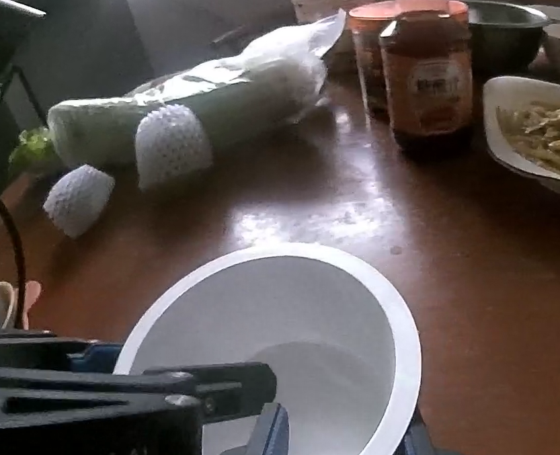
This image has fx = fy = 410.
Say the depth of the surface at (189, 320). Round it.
About 16 centimeters.
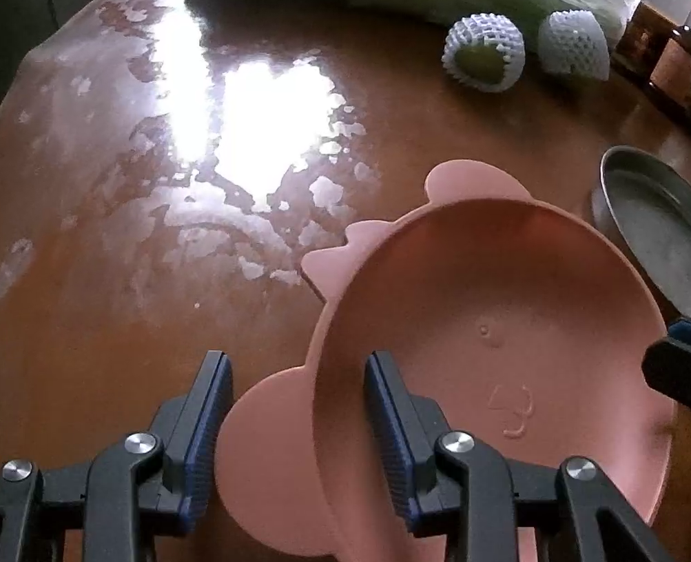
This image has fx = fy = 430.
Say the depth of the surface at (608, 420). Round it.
About 13 centimeters.
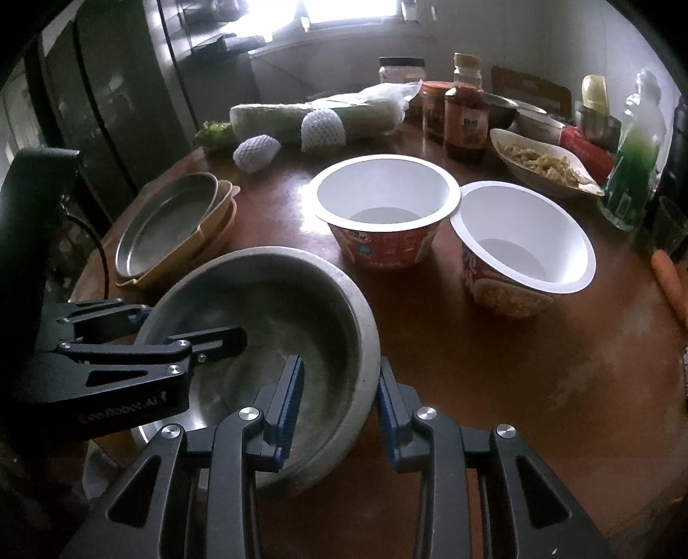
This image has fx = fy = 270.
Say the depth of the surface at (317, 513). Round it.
About 10 centimeters.
